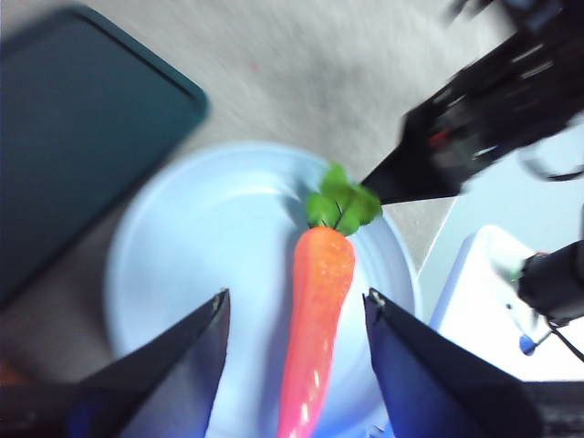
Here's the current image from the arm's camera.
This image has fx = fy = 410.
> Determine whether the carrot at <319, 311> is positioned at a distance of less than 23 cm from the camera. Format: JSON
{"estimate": false}
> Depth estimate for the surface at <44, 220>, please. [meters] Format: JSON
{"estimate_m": 0.289}
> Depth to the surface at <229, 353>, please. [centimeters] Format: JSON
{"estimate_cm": 28.3}
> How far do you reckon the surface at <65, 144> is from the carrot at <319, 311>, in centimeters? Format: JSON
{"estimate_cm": 23.2}
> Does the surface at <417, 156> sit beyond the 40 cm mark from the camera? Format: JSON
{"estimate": false}
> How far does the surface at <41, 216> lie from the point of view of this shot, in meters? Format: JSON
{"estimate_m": 0.289}
